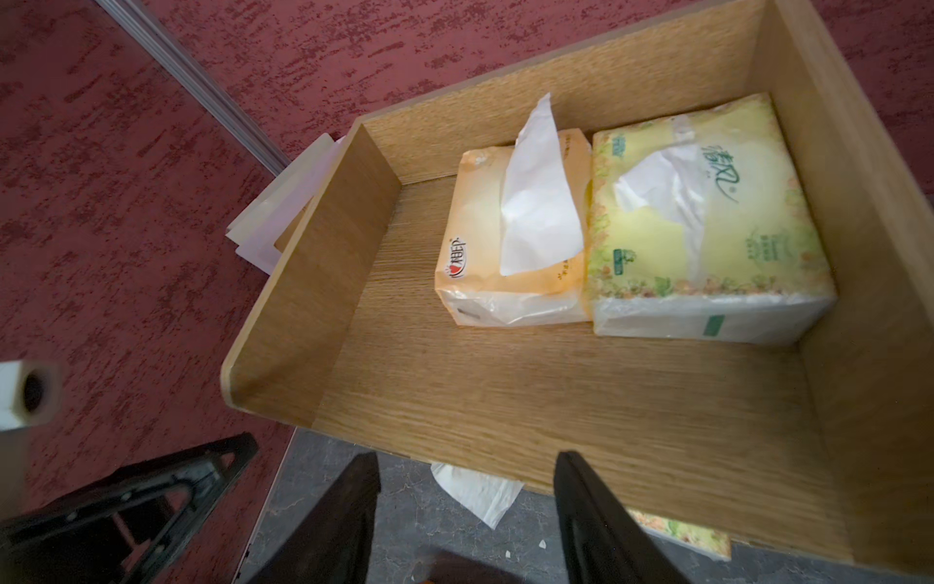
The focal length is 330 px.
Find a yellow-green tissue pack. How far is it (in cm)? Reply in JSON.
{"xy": [708, 260], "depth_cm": 15.1}
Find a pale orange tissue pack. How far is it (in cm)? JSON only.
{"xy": [484, 299], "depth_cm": 20.4}
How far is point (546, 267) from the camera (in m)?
0.19
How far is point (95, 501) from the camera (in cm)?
13.3
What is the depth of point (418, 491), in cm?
52.3
